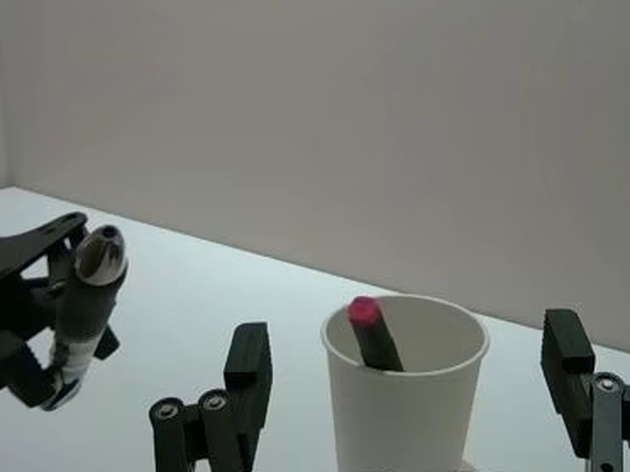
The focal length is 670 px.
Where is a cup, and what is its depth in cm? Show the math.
Position in the image: (400, 420)
Opposite edges: (331, 392), (476, 377)
Span in the image = √((476 - 331)² + (392 - 377)²) = 146 px
True span ≈ 7.3 cm
Distance = focal length × true span / span in the image = 670 × 7.3 / 146 = 33.5 cm
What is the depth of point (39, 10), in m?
0.806
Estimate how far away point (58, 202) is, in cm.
85.4
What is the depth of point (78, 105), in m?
0.812
